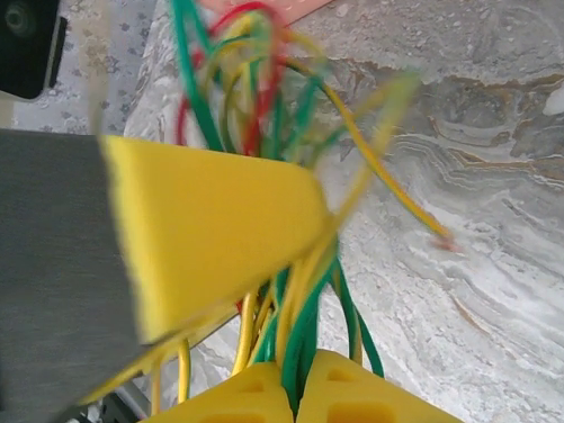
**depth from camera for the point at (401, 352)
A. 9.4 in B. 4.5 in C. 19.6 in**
A.

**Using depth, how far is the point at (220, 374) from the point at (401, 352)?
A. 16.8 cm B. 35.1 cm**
A.

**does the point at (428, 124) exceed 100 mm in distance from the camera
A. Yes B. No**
A.

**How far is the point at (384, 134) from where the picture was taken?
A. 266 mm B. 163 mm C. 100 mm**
A.

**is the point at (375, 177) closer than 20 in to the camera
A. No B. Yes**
B.

